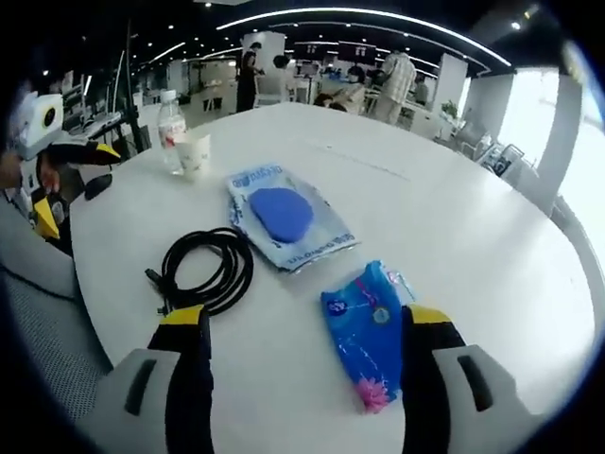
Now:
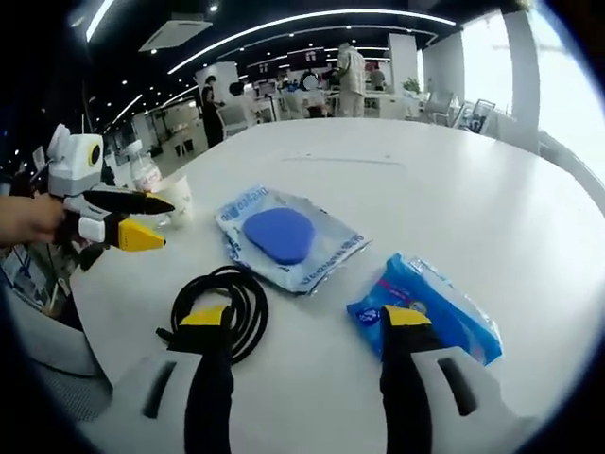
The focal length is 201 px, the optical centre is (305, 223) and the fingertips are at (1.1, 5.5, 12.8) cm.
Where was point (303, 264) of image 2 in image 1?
[295, 245]
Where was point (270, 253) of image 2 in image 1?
[268, 228]
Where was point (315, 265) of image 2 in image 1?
[304, 249]
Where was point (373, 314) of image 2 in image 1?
[342, 306]
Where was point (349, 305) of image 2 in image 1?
[323, 293]
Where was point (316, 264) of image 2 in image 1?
[305, 248]
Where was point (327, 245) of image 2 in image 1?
[320, 235]
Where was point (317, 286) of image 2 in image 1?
[301, 267]
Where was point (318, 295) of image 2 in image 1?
[299, 276]
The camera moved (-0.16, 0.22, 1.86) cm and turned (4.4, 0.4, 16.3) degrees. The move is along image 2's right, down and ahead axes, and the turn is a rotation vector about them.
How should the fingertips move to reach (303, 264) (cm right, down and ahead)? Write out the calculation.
Match in image 1: (295, 245)
Lens distortion: small
Corrected for the turn = (295, 245) rotated by (-4.4, -0.4, -16.3) degrees = (302, 263)
Shift in x = 302 - 303 = -1 px, too small to triangulate
Depth ≈ 21.2 cm
Right of the camera = (x - centre x) * depth / focal length = (303 - 305) * 21.2 / 201 = -0.2 cm
Down from the camera = (y - centre y) * depth / focal length = (264 - 223) * 21.2 / 201 = 4.3 cm
From the fingertips = (right, down, depth) - fingertips = (-0.2, 4.3, 21.2) - (1.1, 5.5, 12.8) = (-1.3, -1.2, 8.4) cm
Is that point where the fingertips would close? no
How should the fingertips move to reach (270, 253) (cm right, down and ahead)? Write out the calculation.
Match in image 1: (268, 228)
Lens distortion: small
Corrected for the turn = (268, 228) rotated by (-4.4, -0.4, -16.3) degrees = (271, 254)
Shift in x = 271 - 270 = 1 px, too small to triangulate
Depth ≈ 22.6 cm
Right of the camera = (x - centre x) * depth / focal length = (270 - 305) * 22.6 / 201 = -3.9 cm
Down from the camera = (y - centre y) * depth / focal length = (253 - 223) * 22.6 / 201 = 3.4 cm
From the fingertips = (right, down, depth) - fingertips = (-3.9, 3.4, 22.6) - (1.1, 5.5, 12.8) = (-5.0, -2.1, 9.8) cm
Is that point where the fingertips would close? no
